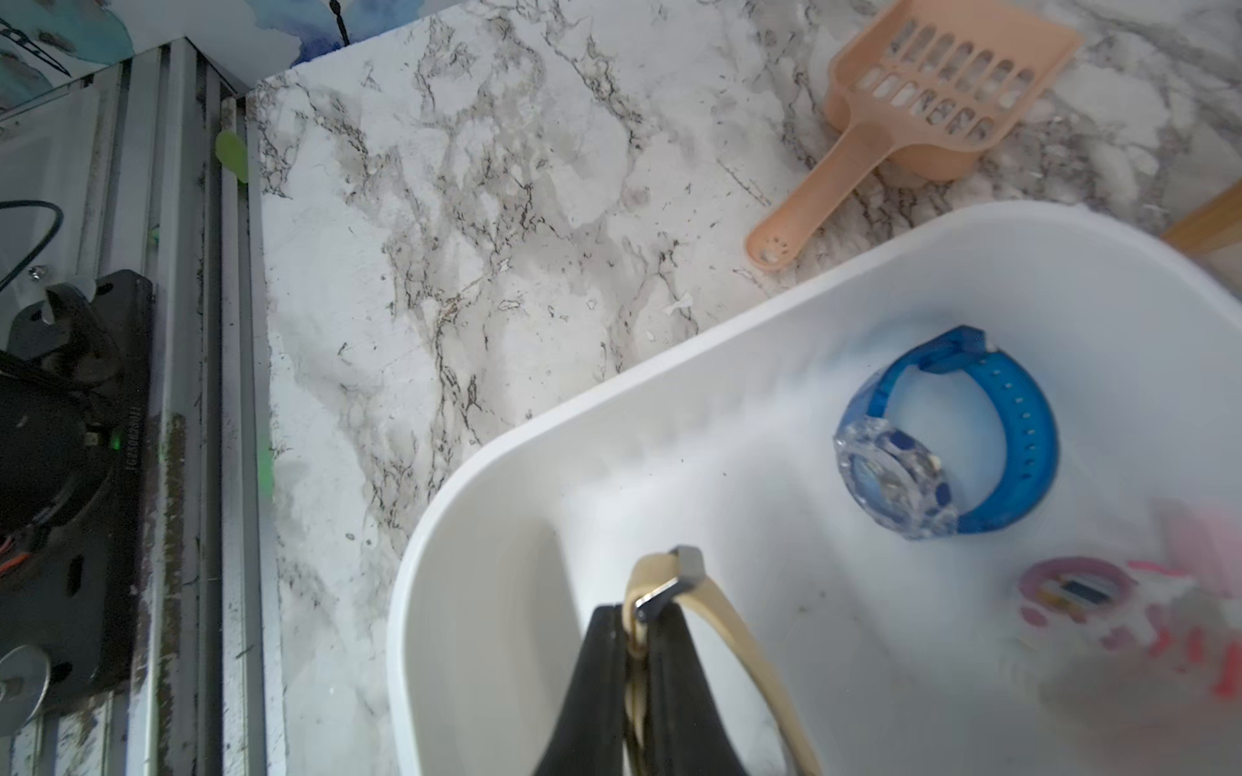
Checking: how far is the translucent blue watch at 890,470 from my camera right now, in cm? 14.1
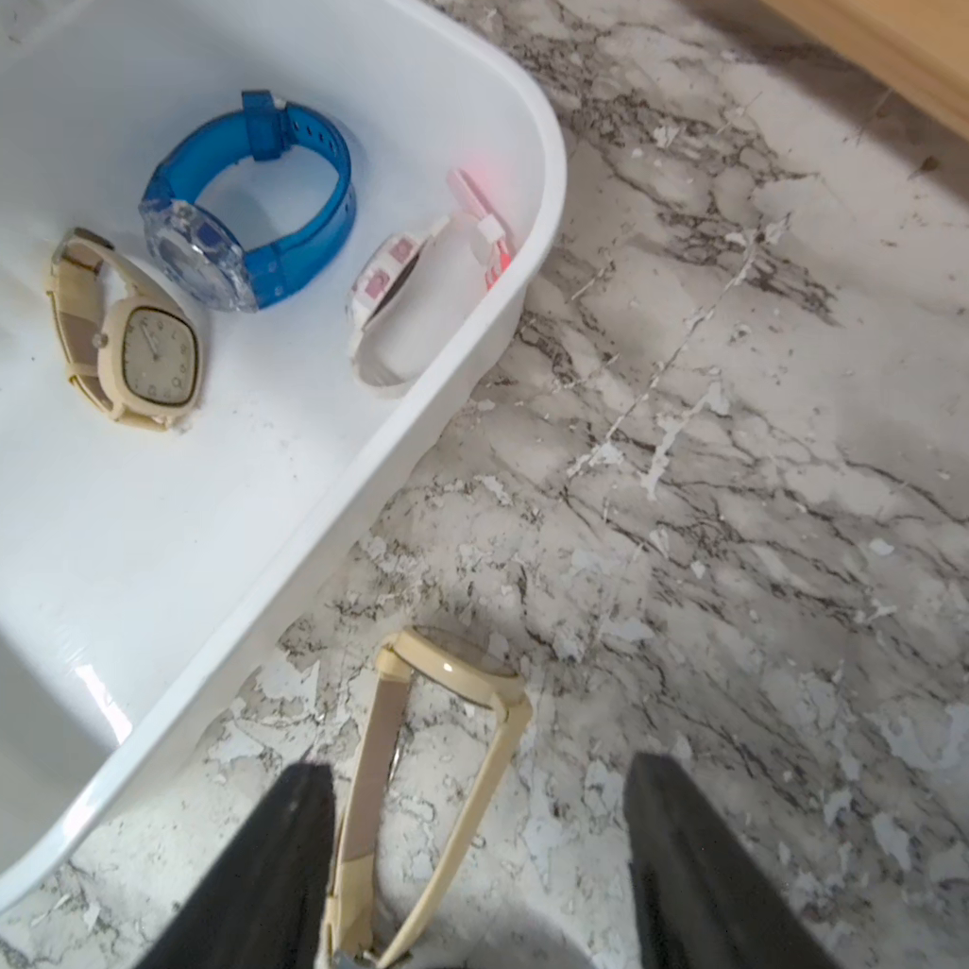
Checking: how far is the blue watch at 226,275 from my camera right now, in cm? 20.1
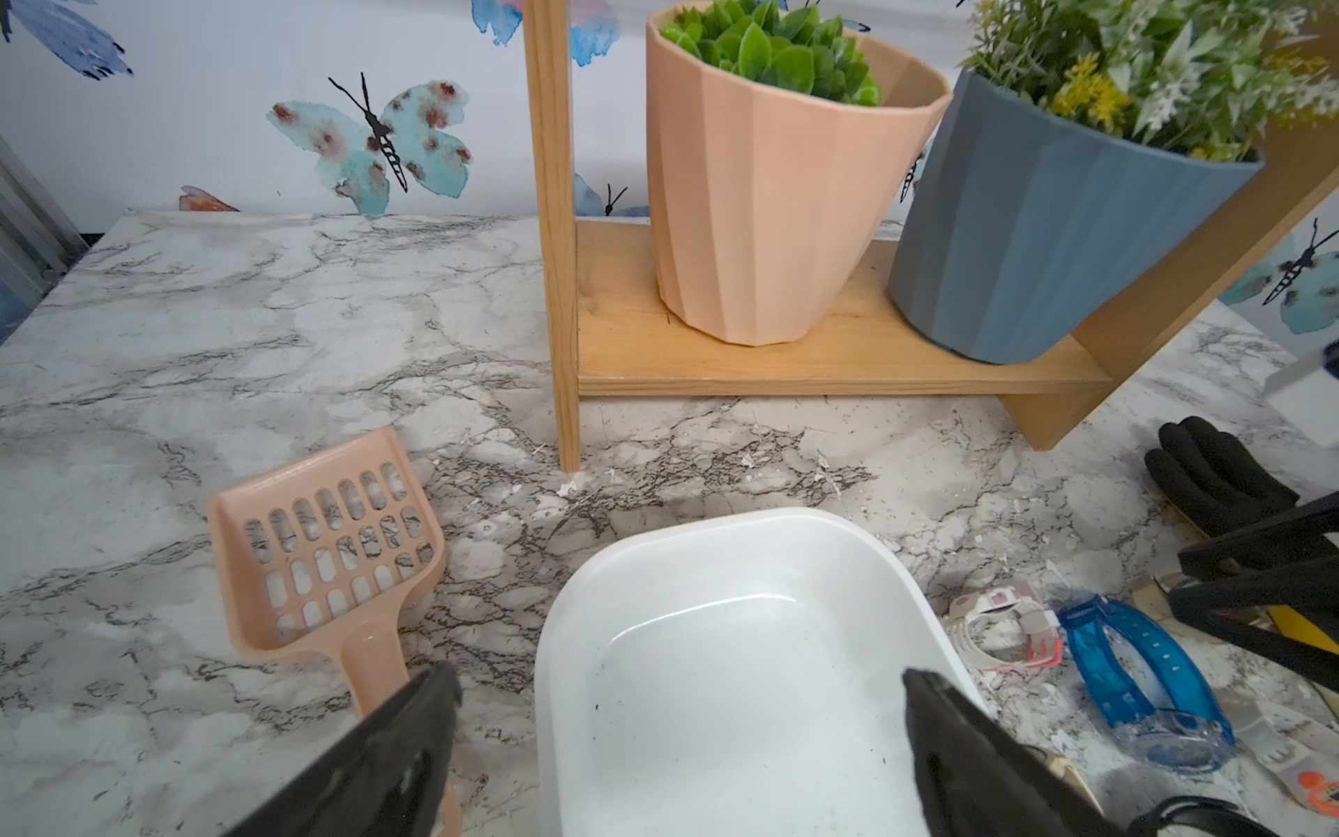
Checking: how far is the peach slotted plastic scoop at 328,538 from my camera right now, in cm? 24.8
